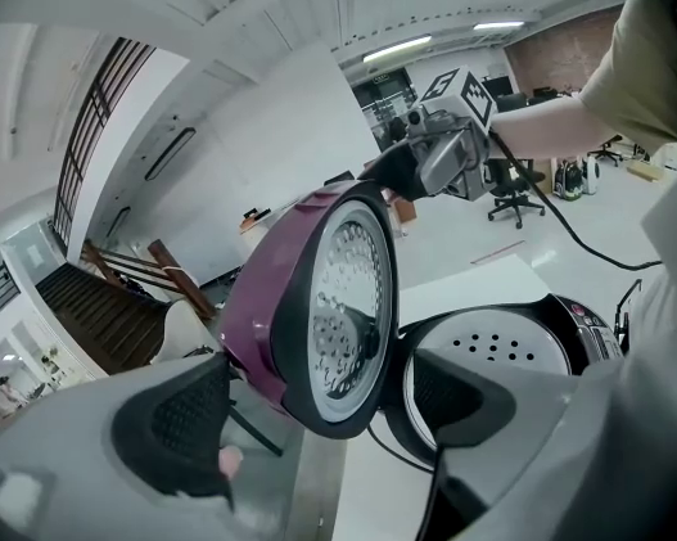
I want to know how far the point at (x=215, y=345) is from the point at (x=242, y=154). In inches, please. 104.0 inches
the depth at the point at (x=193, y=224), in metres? 2.876 metres
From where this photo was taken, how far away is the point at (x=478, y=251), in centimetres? 164.2 centimetres
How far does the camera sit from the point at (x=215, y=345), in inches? 30.1 inches
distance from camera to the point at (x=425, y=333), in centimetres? 30.7 centimetres
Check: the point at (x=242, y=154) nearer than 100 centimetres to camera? No
